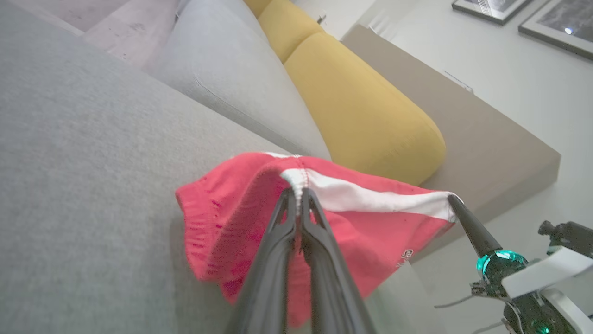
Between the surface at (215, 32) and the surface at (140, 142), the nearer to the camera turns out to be the surface at (140, 142).
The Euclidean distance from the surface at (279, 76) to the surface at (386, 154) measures 559 millimetres.
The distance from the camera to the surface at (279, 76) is 976 millimetres.
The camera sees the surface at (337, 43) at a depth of 1283 millimetres.
